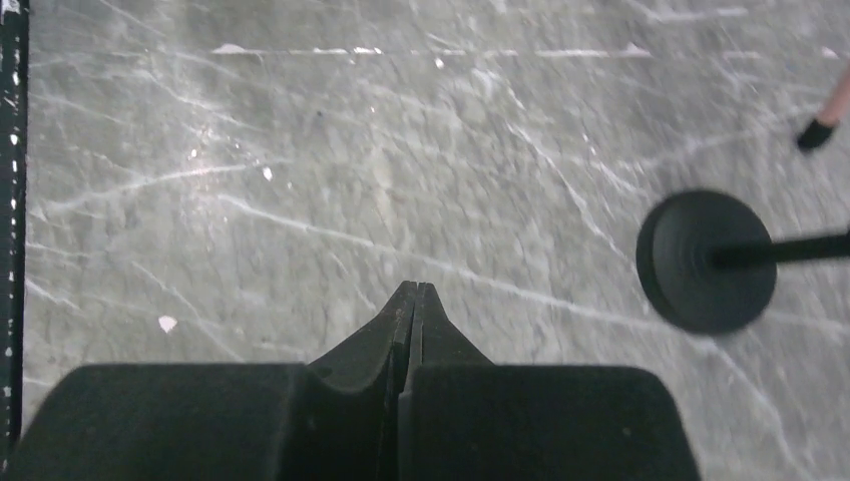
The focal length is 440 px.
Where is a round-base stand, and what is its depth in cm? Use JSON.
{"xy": [710, 300], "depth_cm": 30.8}
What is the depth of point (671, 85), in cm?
34.7
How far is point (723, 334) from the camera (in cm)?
31.0
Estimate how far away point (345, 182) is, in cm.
28.5
